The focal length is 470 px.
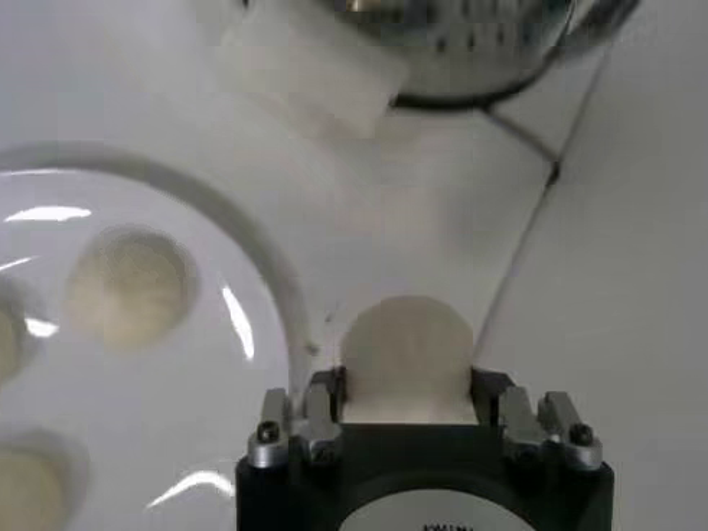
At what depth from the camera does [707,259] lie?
0.632 metres

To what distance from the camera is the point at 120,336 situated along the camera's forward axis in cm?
39.6

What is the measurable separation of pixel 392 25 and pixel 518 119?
0.821ft

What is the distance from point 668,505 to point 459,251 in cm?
47.1

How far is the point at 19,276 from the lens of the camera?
14.66 inches

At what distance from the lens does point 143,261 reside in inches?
15.51

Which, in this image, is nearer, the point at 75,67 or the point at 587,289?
the point at 75,67

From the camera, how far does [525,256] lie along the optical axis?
0.534 metres

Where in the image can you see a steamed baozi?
[408,352]

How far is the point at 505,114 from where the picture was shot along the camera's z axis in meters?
0.525

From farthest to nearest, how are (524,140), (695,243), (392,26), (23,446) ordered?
(695,243) → (524,140) → (23,446) → (392,26)

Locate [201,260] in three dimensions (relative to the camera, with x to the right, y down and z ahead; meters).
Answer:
(-0.126, -0.004, 0.400)

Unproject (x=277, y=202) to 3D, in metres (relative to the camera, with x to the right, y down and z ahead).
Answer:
(-0.070, -0.058, 0.443)

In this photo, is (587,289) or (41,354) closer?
(41,354)

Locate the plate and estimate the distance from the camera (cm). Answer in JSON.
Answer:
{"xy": [258, 296], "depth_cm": 43.3}

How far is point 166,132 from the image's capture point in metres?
0.413

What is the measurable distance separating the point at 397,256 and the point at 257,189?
151 mm

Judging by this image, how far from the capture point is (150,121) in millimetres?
409

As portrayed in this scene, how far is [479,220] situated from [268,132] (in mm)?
240
